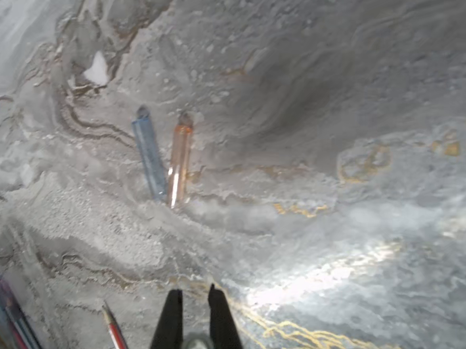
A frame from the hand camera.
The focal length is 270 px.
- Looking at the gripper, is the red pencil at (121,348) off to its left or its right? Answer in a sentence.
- To grasp the red pencil at (121,348), the jaws have to slide left.
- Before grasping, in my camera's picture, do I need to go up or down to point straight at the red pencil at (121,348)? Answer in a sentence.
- Per the wrist feed, pointing the jaws at the red pencil at (121,348) needs a move down.
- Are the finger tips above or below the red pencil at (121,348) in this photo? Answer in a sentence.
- The finger tips appear above the red pencil at (121,348) in the photo.
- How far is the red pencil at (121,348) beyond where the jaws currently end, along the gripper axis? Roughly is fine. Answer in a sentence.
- The remaining forward travel before the fingers are even with the red pencil at (121,348) is 7cm.
